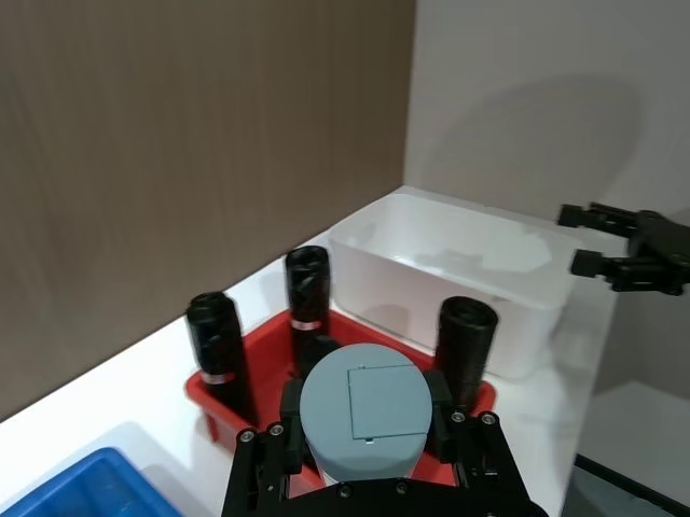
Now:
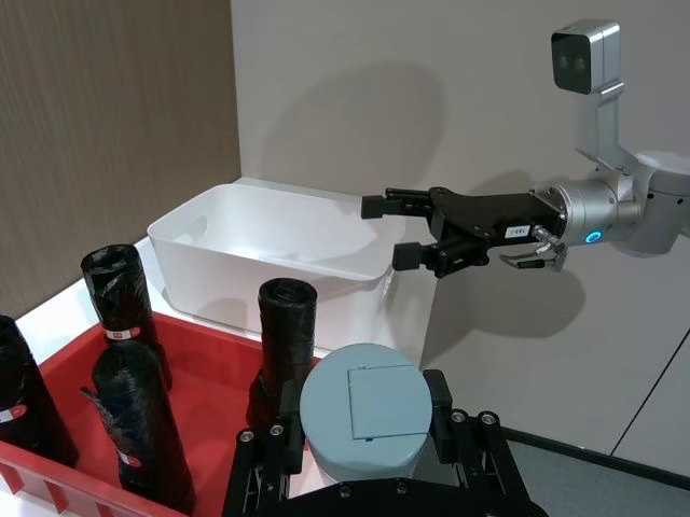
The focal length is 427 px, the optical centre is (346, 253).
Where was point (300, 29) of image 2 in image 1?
[482, 43]
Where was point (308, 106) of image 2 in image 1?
[481, 119]
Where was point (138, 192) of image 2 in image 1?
[316, 195]
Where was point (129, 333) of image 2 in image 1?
[312, 325]
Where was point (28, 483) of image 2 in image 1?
[224, 436]
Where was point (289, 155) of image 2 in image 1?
[454, 168]
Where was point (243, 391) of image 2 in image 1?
hidden
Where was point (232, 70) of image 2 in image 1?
[409, 83]
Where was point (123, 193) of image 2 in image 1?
[305, 195]
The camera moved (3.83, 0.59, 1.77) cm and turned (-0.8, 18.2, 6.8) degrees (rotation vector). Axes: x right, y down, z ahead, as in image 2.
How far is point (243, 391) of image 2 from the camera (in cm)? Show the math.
Same point in image 1: hidden, so can't triangulate
Depth ≈ 44.4 cm
